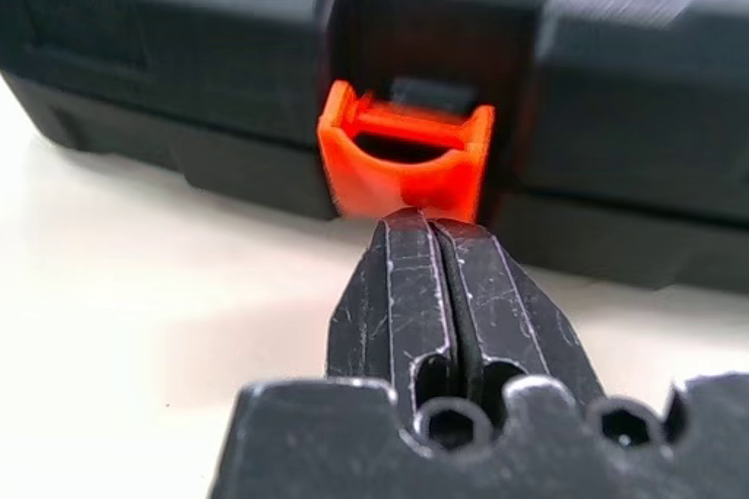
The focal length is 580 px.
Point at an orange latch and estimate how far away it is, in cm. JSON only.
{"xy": [373, 187], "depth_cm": 10.5}
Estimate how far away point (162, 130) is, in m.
0.13
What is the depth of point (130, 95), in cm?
12.5
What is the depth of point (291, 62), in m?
0.10
